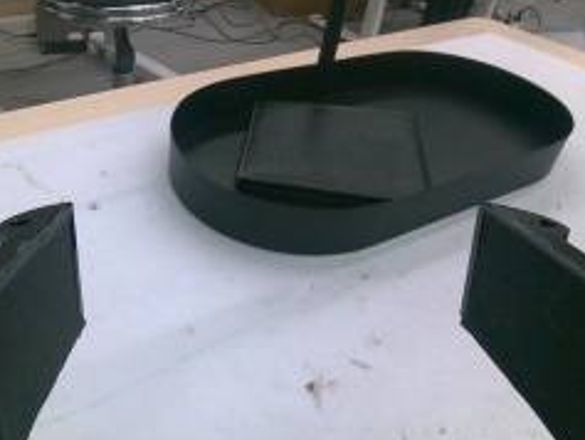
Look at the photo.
Of the two, the surface at (x=581, y=18) and the surface at (x=58, y=161), the farther is the surface at (x=581, y=18).
The surface at (x=410, y=132) is at a depth of 375 mm.
The distance from the camera to the surface at (x=134, y=357) is 216 mm.
In camera coordinates, the surface at (x=260, y=43) has a depth of 2290 mm.
In this photo, of the surface at (x=233, y=241) and the surface at (x=583, y=48), the more distant one is the surface at (x=583, y=48).
